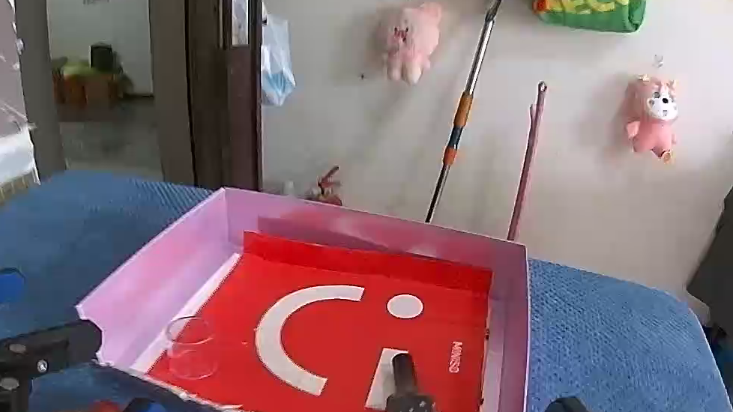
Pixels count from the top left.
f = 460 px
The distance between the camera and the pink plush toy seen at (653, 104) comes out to 1030 mm.
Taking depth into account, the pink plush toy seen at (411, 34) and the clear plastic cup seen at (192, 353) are 1101 mm apart.
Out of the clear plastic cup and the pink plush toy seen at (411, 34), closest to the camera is the clear plastic cup.
